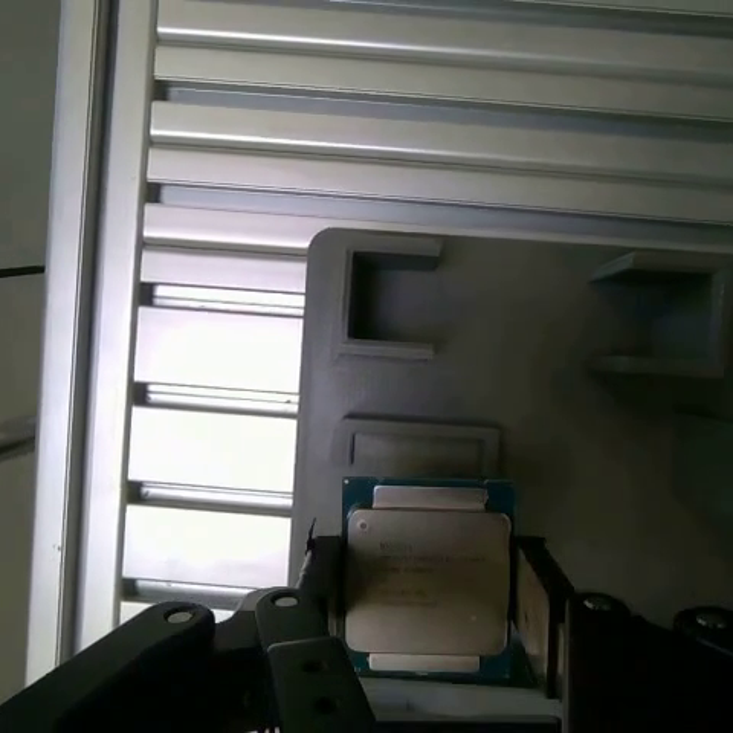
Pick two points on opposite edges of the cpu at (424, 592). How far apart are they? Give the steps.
Physical size ≈ 5.1 cm
Endpoints: (423, 678), (427, 481)
Apparent size = sqrt((427 - 423)^2 + (678 - 481)^2) = 197 px
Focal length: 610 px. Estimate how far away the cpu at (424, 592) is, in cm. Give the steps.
Distance from the camera = focal length * physical size / apparent size = 610 * 5.1 / 197 = 15.8 cm
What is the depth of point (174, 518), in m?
0.24
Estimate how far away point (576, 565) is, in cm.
23.3
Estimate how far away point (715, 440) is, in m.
0.20
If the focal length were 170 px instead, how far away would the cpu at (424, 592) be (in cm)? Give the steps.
Distance from the camera = focal length * physical size / apparent size = 170 * 5.1 / 197 = 4.4 cm
